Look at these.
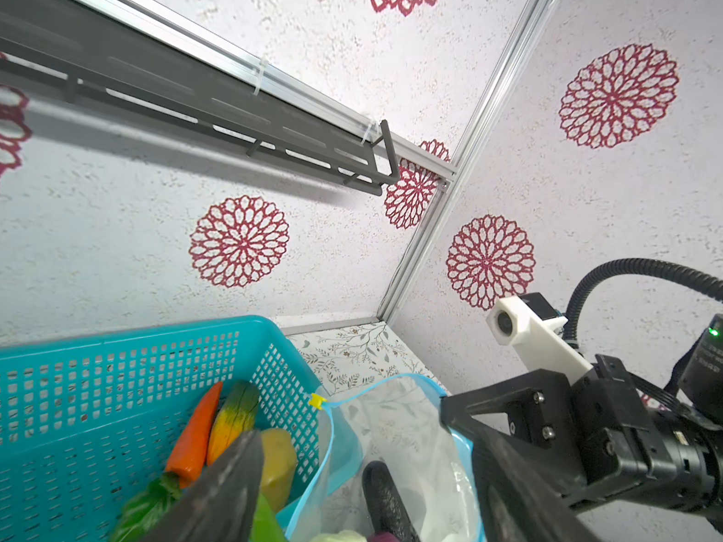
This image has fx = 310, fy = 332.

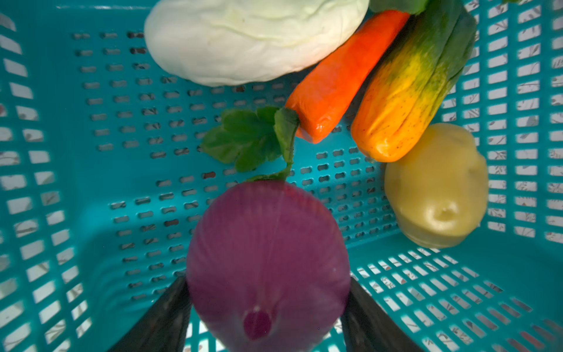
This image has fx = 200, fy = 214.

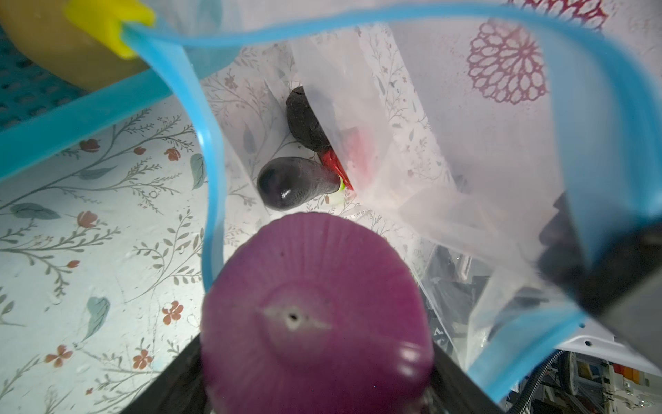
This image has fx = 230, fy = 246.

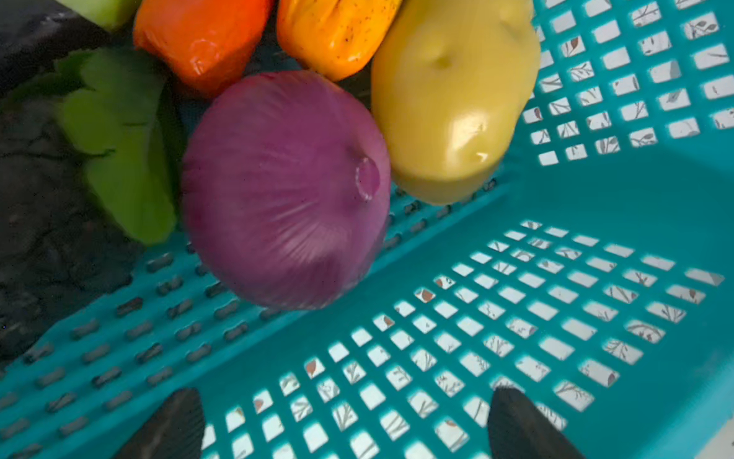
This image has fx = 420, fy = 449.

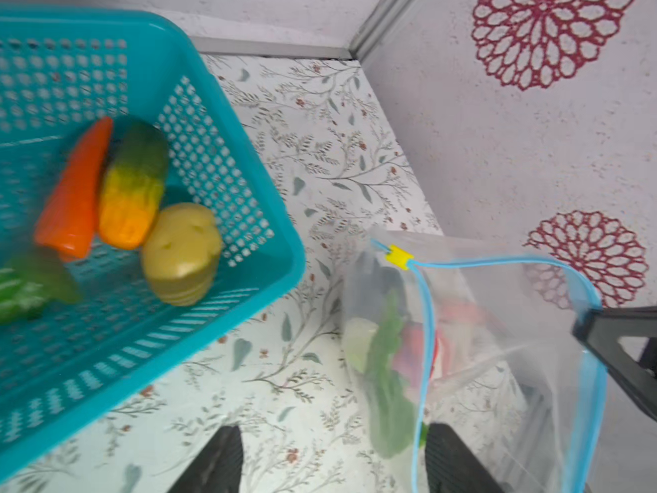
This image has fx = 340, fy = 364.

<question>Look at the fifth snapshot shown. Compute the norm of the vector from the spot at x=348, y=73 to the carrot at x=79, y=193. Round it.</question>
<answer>50 centimeters.</answer>
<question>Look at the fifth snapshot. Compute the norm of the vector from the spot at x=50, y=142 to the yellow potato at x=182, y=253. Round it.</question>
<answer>16 centimeters.</answer>
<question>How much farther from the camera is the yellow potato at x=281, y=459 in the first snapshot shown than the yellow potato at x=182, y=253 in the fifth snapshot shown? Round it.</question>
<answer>7 centimeters.</answer>
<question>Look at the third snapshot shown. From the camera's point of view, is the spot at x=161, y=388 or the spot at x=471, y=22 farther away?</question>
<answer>The spot at x=471, y=22.</answer>
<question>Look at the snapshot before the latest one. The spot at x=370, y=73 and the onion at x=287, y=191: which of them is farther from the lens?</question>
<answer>The spot at x=370, y=73.</answer>
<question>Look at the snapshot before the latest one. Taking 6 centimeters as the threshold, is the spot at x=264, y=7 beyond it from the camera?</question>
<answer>Yep.</answer>
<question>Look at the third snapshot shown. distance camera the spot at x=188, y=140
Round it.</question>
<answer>22 centimeters.</answer>
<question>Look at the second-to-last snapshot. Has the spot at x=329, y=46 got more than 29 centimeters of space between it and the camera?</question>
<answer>Nope.</answer>
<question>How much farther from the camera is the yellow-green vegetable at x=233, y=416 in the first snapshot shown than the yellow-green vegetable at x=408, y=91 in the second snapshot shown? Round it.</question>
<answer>28 centimeters.</answer>
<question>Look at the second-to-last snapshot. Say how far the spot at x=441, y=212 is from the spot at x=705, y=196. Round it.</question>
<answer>10 centimeters.</answer>
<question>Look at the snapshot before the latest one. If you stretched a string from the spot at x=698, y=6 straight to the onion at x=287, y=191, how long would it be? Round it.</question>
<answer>15 centimeters.</answer>
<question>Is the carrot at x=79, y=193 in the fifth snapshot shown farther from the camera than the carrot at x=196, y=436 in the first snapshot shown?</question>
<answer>Nope.</answer>
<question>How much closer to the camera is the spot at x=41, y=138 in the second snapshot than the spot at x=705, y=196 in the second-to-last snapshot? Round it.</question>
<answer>5 centimeters.</answer>
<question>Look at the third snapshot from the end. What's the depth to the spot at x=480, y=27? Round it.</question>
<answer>42 centimeters.</answer>
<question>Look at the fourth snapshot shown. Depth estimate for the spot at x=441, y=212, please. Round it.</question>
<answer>20 centimeters.</answer>
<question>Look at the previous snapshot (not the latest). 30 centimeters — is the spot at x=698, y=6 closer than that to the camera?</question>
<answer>Yep.</answer>
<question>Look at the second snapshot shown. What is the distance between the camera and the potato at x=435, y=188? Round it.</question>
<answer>13 centimeters.</answer>
